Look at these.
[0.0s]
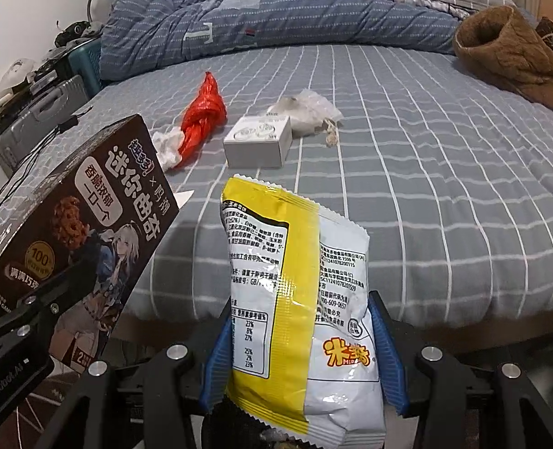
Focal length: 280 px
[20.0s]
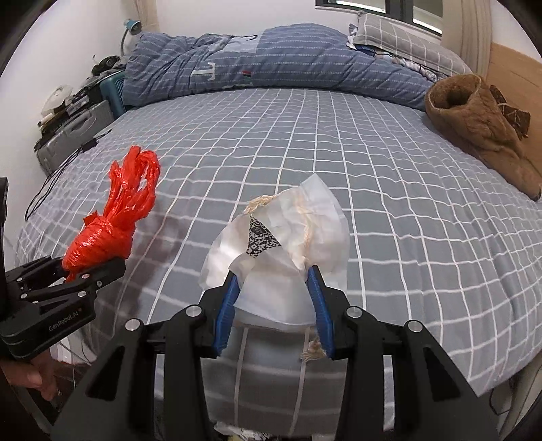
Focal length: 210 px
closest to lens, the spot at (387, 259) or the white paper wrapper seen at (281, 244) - The white paper wrapper seen at (281, 244)
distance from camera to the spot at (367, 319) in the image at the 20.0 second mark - 7 cm
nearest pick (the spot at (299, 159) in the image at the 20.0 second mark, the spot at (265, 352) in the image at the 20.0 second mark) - The spot at (265, 352) in the image at the 20.0 second mark
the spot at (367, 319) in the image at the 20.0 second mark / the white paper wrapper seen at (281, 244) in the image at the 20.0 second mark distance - 6 cm
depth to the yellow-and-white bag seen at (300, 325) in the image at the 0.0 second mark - 9 cm
